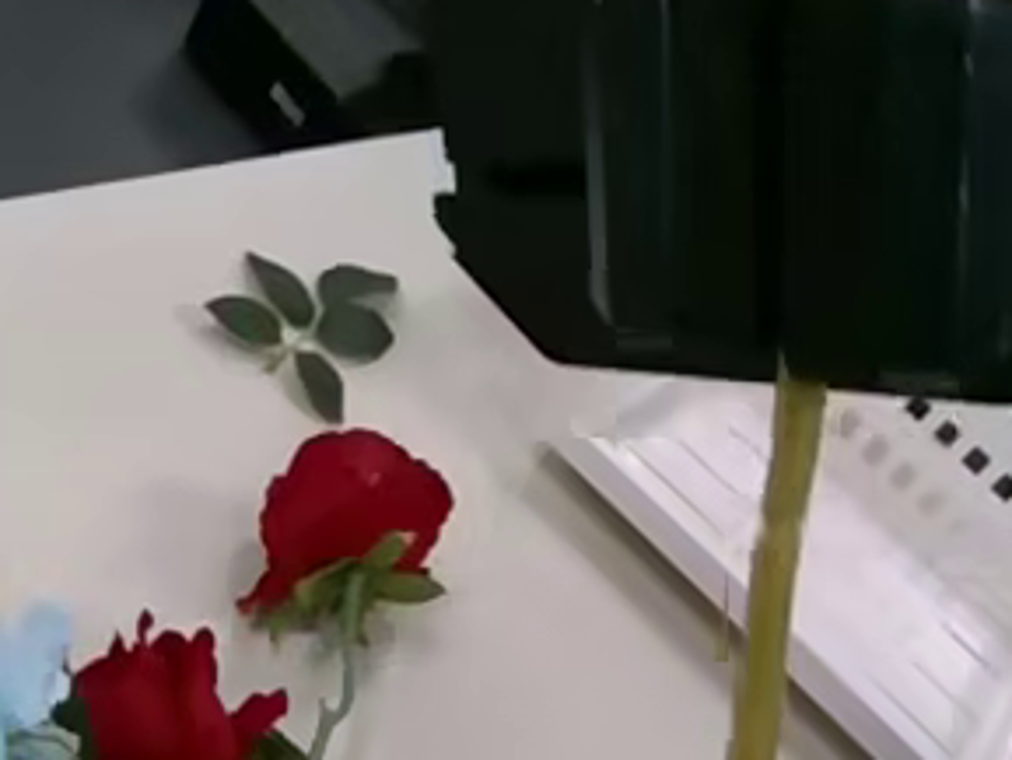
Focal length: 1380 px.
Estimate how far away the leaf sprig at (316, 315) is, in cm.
76.7
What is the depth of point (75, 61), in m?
2.29
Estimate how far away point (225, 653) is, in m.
0.57
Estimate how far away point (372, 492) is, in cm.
56.3
